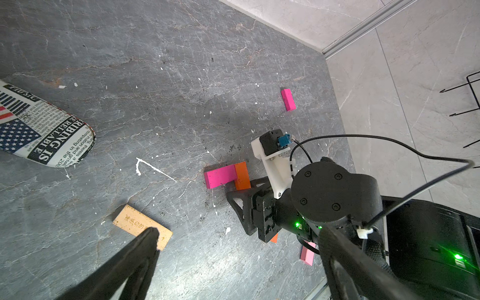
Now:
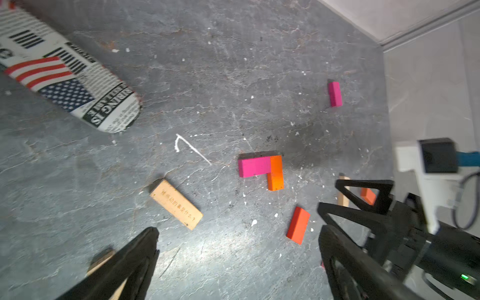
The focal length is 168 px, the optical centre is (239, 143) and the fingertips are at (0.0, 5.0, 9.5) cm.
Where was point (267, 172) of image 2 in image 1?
[233, 179]
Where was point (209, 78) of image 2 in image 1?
[165, 101]
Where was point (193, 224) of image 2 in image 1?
[163, 244]
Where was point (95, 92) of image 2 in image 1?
[40, 130]
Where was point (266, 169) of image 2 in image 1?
[232, 177]
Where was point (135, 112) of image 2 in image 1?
[88, 142]
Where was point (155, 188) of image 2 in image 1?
[118, 215]
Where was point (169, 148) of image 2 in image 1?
[130, 173]
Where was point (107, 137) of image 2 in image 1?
[60, 172]
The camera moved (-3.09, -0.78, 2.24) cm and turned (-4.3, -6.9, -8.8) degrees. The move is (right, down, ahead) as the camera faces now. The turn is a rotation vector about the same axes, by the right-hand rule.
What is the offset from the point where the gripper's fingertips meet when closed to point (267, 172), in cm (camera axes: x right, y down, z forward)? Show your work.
Same point in image 1: (233, 179)
Lens distortion: small
Corrected for the turn = (233, 179) rotated by (4.3, 6.9, 8.8) degrees = (249, 166)
Parallax in x = 249 - 267 = -18 px
Pixels from centre = 249 - 239 = 10 px
Depth = (focal length × move right - pixels from centre × move ahead) / parallax = (168 × (-3.09) - 10 × 2.24) / (-18) = (-519.12 - 22.4) / (-18) = -541.52 / (-18) = 30.1 cm
Right of the camera ≈ 5.0 cm
Down from the camera ≈ 4.8 cm
Offset = (right, down, depth) - fingertips = (5.0, 4.8, 30.1) - (0.0, 5.0, 9.5) = (5.0, -0.2, 20.6) cm
Would closing now pinch that exact spot? no
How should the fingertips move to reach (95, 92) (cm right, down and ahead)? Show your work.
Same point in image 1: (40, 130)
Lens distortion: small
Corrected for the turn = (40, 130) rotated by (4.3, 6.9, 8.8) degrees = (85, 94)
Parallax in x = 85 - 95 = -10 px
Pixels from centre = 85 - 239 = -154 px
Depth = (focal length × move right - pixels from centre × move ahead) / parallax = (168 × (-3.09) - (-154) × 2.24) / (-10) = (-519.12 - (-344.96)) / (-10) = -174.16 / (-10) = 17.4 cm
Right of the camera ≈ -15.0 cm
Down from the camera ≈ -4.9 cm
Offset = (right, down, depth) - fingertips = (-15.0, -4.9, 17.4) - (0.0, 5.0, 9.5) = (-15.0, -9.9, 7.9) cm
Would closing now pinch that exact spot? no
